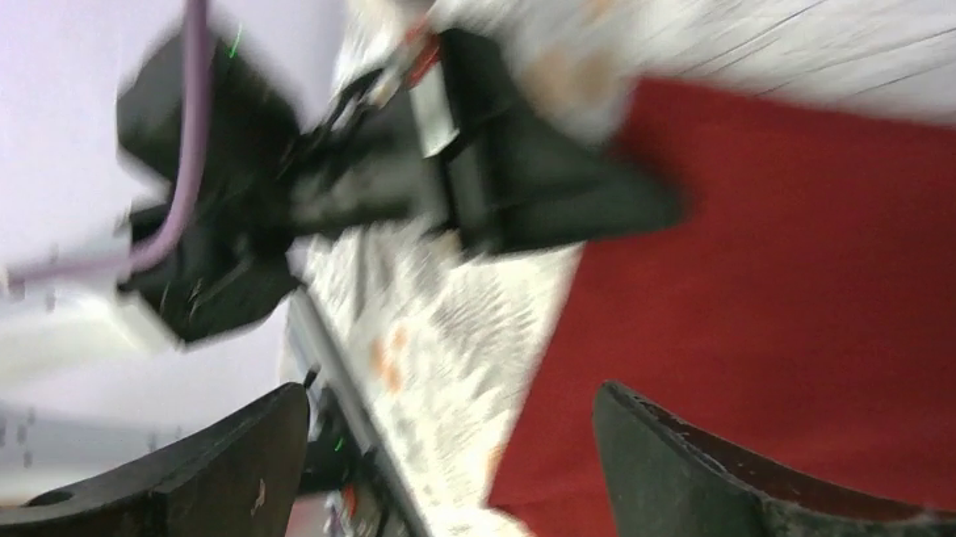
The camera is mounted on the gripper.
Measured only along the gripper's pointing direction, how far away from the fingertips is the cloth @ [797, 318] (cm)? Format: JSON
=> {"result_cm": 4.5}
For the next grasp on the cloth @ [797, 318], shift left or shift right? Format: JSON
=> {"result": "right"}
